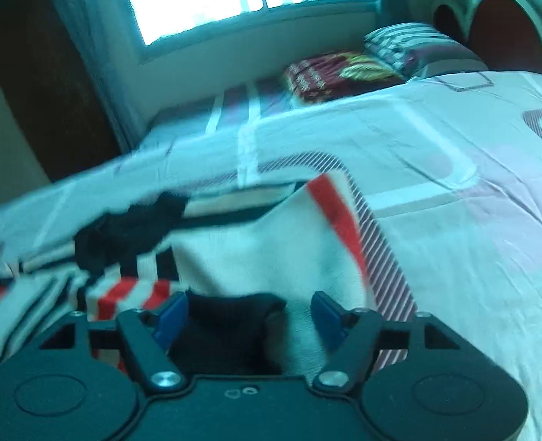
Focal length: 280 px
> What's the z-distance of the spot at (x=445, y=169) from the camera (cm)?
25.2 cm from the camera.
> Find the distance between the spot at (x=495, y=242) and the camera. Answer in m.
0.178 m, roughly.
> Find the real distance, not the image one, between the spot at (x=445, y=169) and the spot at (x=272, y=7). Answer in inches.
Straight line: 67.8 in.
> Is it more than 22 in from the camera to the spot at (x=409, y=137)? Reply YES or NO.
NO
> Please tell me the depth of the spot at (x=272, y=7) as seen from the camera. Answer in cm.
The depth is 140.9 cm.
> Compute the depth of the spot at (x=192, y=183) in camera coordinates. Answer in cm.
Close to 33.1 cm.
